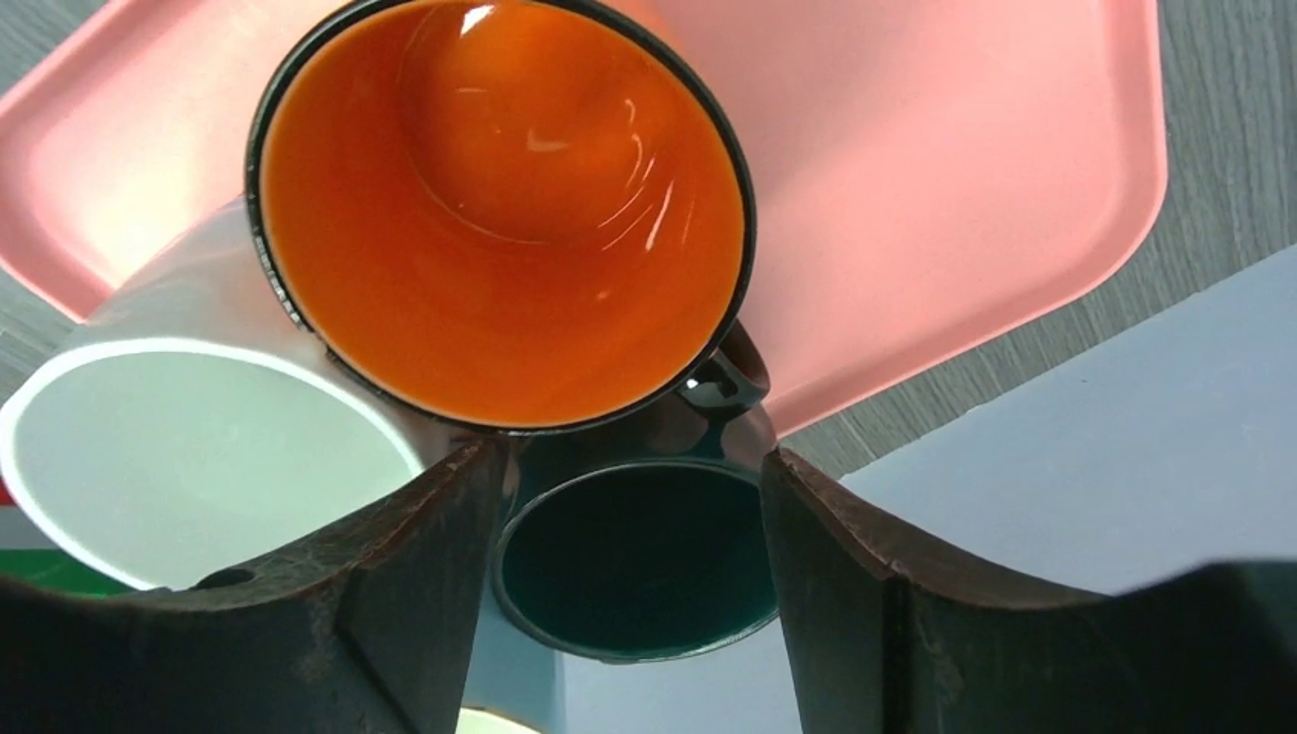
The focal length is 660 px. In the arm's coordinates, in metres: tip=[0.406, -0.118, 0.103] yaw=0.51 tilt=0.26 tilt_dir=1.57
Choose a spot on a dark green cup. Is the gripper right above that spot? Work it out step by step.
Dark green cup: pixel (632, 565)
Where the gripper would land: (621, 423)
Gap right in the image ≈ 0.005 m
Gap up in the image ≈ -0.076 m
Image right, in the arm's axes = (cos(yaw), sin(yaw)) = (cos(0.51), sin(0.51)) = (0.873, 0.488)
Image up, in the arm's axes = (-sin(yaw), cos(yaw)) = (-0.488, 0.873)
Move = gap right × image right + gap up × image up = 0.005 × (0.873, 0.488) + (-0.076) × (-0.488, 0.873) = (0.041, -0.064) m
New position = tip + move = (0.406, -0.118) + (0.041, -0.064) = (0.447, -0.182) m
Distance to move = √(0.041² + (-0.064)²) = 0.076 m
Lined up (within 0.02 m)? 0.076 ≥ 0.02, so no
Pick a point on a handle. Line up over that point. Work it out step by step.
Handle: pixel (727, 386)
Where the gripper would land: (621, 423)
Gap right in the image ≈ 0.028 m
Gap up in the image ≈ 0.001 m
Image right, in the arm's axes = (cos(yaw), sin(yaw)) = (cos(0.51), sin(0.51)) = (0.873, 0.488)
Image up, in the arm's axes = (-sin(yaw), cos(yaw)) = (-0.488, 0.873)
Move = gap right × image right + gap up × image up = 0.028 × (0.873, 0.488) + 0.001 × (-0.488, 0.873) = (0.024, 0.015) m
New position = tip + move = (0.406, -0.118) + (0.024, 0.015) = (0.430, -0.103) m
Distance to move = √(0.024² + 0.015²) = 0.028 m
Lined up to begin with (within 0.02 m)? 0.028 ≥ 0.02, so no
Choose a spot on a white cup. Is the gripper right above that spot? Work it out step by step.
White cup: pixel (196, 442)
Where the gripper would land: (621, 423)
Gap right in the image ≈ -0.117 m
Gap up in the image ≈ -0.022 m
Image right, in the arm's axes = (cos(yaw), sin(yaw)) = (cos(0.51), sin(0.51)) = (0.873, 0.488)
Image up, in the arm's axes = (-sin(yaw), cos(yaw)) = (-0.488, 0.873)
Move = gap right × image right + gap up × image up = -0.117 × (0.873, 0.488) + (-0.022) × (-0.488, 0.873) = (-0.091, -0.076) m
New position = tip + move = (0.406, -0.118) + (-0.091, -0.076) = (0.315, -0.194) m
Distance to move = √((-0.091)² + (-0.076)²) = 0.119 m
Lined up (within 0.02 m)? 0.119 ≥ 0.02, so no
